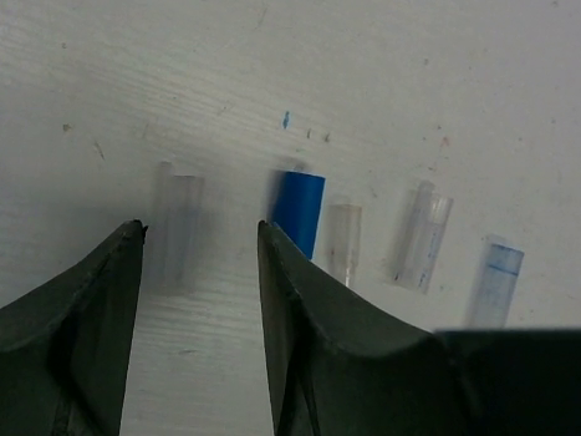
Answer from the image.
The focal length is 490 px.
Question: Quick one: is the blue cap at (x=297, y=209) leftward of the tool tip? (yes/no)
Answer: No

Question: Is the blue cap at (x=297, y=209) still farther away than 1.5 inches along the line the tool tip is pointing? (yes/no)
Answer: No

